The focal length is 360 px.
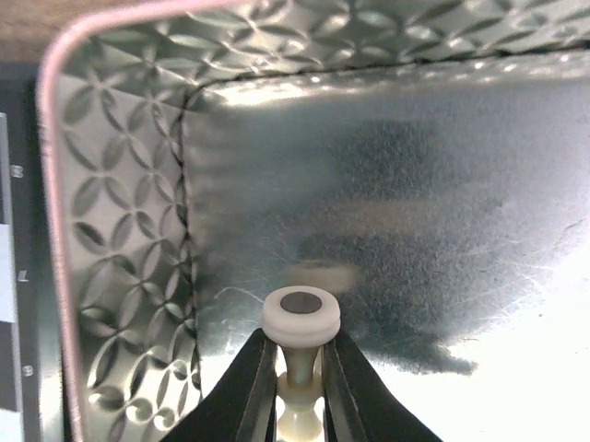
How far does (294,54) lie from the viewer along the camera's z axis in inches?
3.08

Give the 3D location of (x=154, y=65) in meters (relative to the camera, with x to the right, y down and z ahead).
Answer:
(-0.029, -0.033, 0.075)

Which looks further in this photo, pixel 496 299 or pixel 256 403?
pixel 496 299

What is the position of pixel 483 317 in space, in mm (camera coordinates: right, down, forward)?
(50, 25, 93)

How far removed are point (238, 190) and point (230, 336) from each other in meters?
0.045

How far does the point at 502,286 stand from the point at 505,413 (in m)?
0.035

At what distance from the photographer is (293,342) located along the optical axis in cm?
7.9

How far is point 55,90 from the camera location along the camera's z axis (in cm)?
6.0

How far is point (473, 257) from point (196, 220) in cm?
7.7

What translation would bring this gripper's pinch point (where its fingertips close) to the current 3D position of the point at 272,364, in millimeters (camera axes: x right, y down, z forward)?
(-6, -1, -11)

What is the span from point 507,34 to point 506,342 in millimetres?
73

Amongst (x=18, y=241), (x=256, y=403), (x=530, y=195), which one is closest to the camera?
(x=256, y=403)

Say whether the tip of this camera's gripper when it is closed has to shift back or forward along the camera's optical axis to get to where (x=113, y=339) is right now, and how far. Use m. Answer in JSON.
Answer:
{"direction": "back", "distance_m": 0.018}

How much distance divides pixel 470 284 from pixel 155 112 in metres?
0.092

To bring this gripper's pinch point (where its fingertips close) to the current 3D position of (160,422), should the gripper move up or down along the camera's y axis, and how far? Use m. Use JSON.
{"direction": "down", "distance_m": 0.018}

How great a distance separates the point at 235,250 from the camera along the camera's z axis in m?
0.106

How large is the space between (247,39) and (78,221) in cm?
4.7

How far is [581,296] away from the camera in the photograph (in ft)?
0.287

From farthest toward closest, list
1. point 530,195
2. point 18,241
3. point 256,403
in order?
1. point 18,241
2. point 530,195
3. point 256,403

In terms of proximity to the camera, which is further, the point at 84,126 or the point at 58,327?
the point at 58,327

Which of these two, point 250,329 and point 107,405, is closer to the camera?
point 107,405

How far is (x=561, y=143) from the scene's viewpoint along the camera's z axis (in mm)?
84

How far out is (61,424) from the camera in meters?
0.116

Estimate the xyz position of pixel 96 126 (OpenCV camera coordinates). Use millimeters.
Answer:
(-39, -19, 70)

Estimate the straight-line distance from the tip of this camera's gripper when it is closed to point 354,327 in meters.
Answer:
0.017

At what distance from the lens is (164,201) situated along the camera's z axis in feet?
0.314

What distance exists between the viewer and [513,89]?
0.276ft
